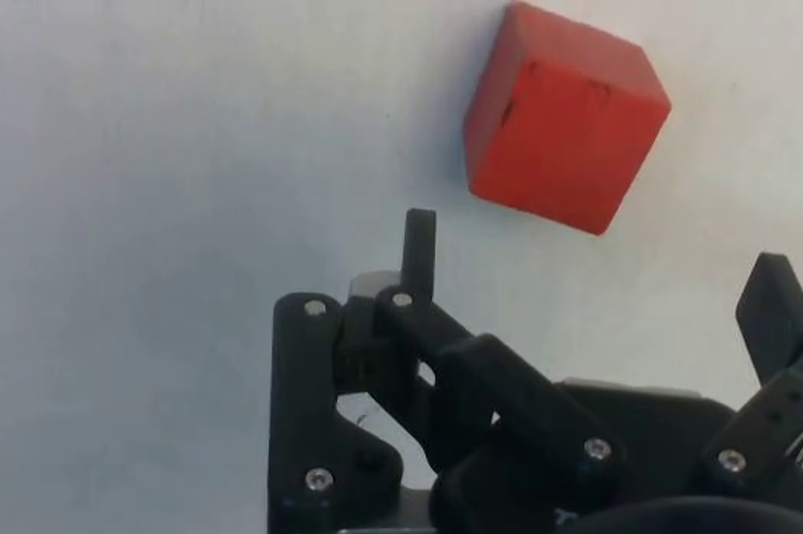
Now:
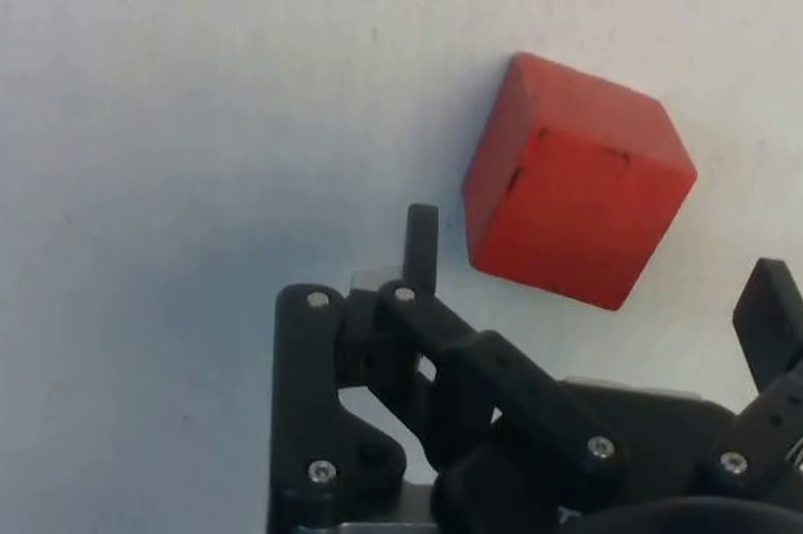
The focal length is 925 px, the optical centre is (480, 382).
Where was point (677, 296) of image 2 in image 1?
[658, 232]
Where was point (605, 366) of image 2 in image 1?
[593, 299]
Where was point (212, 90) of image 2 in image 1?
[239, 35]
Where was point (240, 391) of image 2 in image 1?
[259, 320]
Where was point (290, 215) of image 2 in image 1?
[307, 153]
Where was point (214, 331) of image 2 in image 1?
[237, 263]
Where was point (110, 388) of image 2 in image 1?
[141, 316]
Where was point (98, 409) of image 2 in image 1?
[130, 337]
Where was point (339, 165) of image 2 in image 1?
[351, 105]
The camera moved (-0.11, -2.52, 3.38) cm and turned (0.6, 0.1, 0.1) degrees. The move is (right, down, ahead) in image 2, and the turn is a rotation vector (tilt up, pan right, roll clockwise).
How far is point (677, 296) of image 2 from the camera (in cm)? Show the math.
In image 1: (658, 232)
Lens distortion: small
With the camera's turn undone = (658, 232) rotated by (-0.6, -0.1, -0.1) degrees = (656, 242)
Disparity in y = 242 - 296 = -54 px
Pixels from centre = 242 - 382 = -140 px
Depth = (focal length · move down - pixels from centre · move ahead) / disparity = (925 · (-2.52) - (-140) · 3.38) / (-54) = (-2331 - (-473.2)) / (-54) = -1857.8 / (-54) = 34.4 cm
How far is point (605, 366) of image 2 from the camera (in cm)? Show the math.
In image 1: (593, 299)
Lens distortion: small
With the camera's turn undone = (593, 299) rotated by (-0.6, -0.1, -0.1) degrees = (591, 309)
Disparity in y = 309 - 366 = -57 px
Pixels from centre = 309 - 382 = -73 px
Depth = (focal length · move down - pixels from centre · move ahead) / disparity = (925 · (-2.52) - (-73) · 3.38) / (-57) = (-2331 - (-246.74)) / (-57) = -2084.26 / (-57) = 36.6 cm
